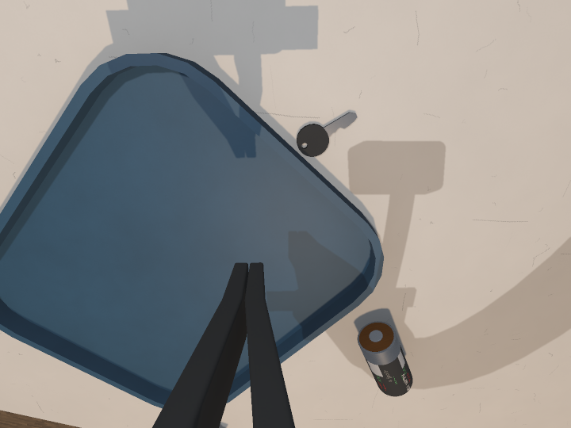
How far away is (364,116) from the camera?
209mm

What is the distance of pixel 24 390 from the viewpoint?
0.322 meters

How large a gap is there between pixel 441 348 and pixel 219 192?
25.5 centimetres

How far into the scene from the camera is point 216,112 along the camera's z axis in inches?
7.98

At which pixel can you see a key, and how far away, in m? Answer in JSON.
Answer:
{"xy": [321, 135], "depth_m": 0.210}

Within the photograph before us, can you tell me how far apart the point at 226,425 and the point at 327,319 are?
19.8 cm

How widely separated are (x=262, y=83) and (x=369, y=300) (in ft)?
0.640

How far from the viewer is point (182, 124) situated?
0.206 metres

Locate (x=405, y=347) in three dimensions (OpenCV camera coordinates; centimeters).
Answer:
(11.4, 12.7, 30.6)

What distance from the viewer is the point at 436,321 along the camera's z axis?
0.956 ft

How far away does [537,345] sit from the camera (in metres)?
0.309

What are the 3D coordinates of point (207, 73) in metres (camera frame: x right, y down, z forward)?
(-0.045, -0.082, 0.188)

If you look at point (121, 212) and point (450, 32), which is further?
point (121, 212)

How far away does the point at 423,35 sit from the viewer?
0.189 m

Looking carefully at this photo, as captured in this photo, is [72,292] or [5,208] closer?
[5,208]

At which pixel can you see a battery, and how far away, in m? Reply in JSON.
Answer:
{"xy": [385, 358], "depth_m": 0.264}

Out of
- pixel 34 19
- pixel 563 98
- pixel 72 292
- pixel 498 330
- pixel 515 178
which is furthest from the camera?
pixel 498 330

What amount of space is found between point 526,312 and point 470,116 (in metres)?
0.196

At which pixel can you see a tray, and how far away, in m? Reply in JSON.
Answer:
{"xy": [170, 229], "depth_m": 0.240}

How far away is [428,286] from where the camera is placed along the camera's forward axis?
0.896 feet
